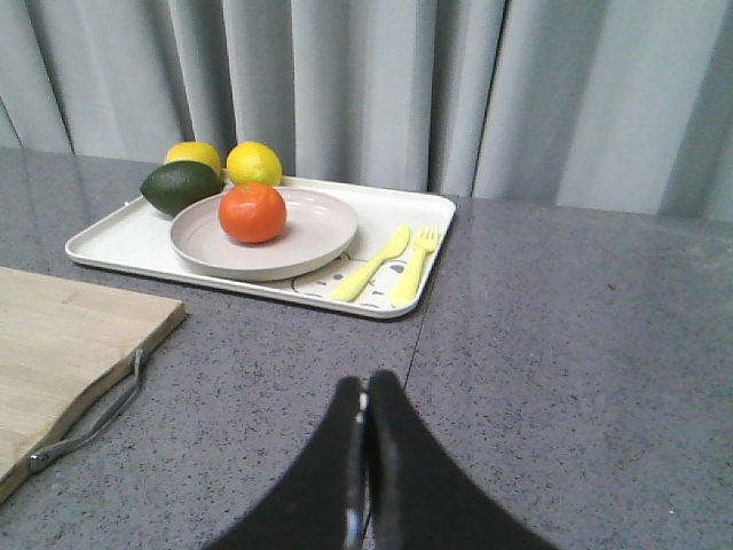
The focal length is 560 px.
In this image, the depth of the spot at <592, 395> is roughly 0.422 meters.
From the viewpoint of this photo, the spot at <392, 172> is 0.767 meters away.
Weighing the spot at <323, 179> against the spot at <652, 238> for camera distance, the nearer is the spot at <652, 238>.
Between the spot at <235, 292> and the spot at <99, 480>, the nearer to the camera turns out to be the spot at <99, 480>.
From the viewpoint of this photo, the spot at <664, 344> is 0.476 meters away.
